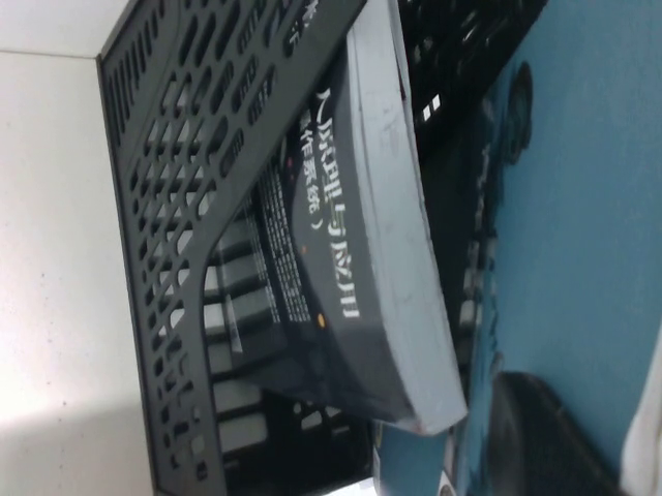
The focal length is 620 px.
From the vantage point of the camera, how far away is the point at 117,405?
0.36m

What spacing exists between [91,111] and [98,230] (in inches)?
3.03

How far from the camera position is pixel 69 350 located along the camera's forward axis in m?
0.35

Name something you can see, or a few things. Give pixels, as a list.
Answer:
- dark-spined book [351,258]
- stand [167,258]

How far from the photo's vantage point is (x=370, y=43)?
0.536 feet

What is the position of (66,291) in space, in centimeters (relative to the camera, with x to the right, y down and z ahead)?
(-15.0, 2.1, 36.2)

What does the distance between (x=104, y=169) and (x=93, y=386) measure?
132mm

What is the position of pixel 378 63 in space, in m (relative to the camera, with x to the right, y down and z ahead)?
(0.013, -0.050, 0.164)

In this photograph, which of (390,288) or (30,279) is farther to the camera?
(30,279)

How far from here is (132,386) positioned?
366mm

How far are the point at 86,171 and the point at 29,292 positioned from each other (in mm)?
82

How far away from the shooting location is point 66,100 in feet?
1.27

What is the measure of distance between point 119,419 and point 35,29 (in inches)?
9.01

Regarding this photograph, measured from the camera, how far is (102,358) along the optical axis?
1.184ft

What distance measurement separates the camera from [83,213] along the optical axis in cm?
37.7

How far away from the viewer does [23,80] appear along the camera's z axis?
37.7 cm

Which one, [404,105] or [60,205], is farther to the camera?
[60,205]
